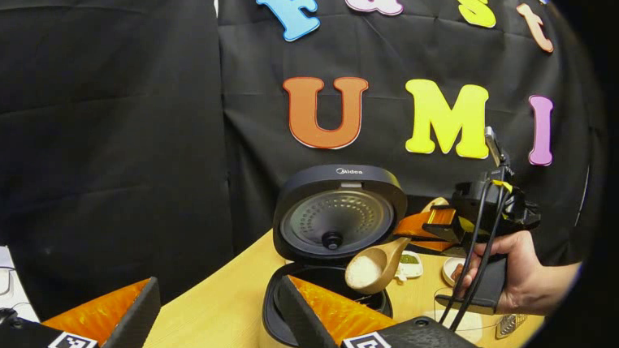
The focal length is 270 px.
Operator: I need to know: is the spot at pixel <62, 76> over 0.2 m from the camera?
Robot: yes
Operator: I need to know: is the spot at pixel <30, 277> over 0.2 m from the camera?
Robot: yes
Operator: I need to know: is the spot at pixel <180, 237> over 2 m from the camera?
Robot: no
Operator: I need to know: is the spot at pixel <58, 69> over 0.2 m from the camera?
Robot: yes
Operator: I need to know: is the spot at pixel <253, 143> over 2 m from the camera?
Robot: no
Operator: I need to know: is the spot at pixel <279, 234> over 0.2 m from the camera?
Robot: yes
